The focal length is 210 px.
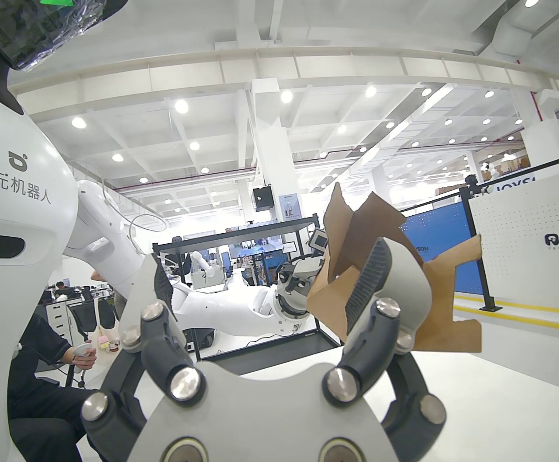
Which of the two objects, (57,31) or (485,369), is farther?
(485,369)

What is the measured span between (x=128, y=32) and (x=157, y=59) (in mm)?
491

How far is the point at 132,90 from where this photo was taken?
313.1cm

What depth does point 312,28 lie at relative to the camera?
324.5 centimetres

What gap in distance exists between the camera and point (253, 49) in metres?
3.439

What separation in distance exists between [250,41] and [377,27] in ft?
7.132

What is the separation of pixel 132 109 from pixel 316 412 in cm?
476.3

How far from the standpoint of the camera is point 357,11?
3027 millimetres

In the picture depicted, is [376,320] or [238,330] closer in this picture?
[376,320]

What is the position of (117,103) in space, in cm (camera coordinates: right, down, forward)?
(-243.2, -201.8, 321.7)

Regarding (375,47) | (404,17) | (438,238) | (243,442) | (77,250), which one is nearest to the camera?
(243,442)

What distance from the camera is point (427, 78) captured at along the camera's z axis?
381.0cm

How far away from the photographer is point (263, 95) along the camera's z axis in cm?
343.3

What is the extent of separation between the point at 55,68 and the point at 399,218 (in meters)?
4.985

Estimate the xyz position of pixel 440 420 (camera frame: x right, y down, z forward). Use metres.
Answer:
(0.051, 0.056, 0.059)

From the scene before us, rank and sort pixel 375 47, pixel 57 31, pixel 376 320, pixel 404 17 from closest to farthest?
pixel 376 320 → pixel 57 31 → pixel 404 17 → pixel 375 47

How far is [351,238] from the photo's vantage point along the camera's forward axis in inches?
6.93

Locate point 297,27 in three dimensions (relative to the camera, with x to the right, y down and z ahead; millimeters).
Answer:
(426, -3312, 3230)

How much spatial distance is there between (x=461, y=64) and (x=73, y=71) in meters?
6.974

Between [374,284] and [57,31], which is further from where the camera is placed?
[57,31]

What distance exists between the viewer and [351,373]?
0.198 ft

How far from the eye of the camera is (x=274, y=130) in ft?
13.203

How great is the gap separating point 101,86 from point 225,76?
74.75 inches
